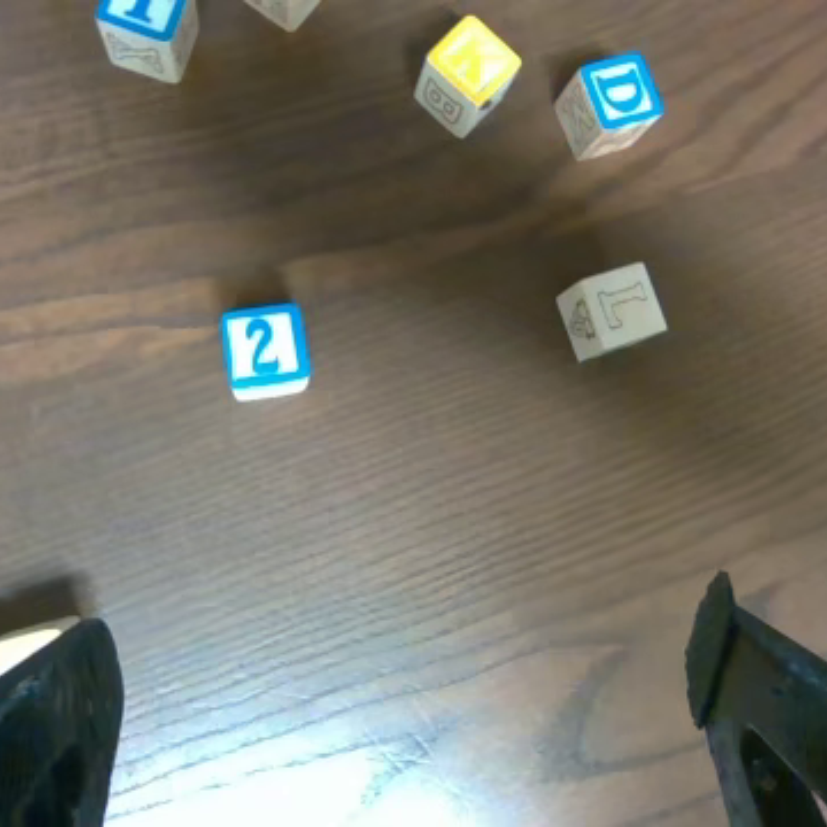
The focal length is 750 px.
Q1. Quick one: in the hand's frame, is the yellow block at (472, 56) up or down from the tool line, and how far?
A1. 3.0 inches up

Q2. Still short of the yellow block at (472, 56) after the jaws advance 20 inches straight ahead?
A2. No

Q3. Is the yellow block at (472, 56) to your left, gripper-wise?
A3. No

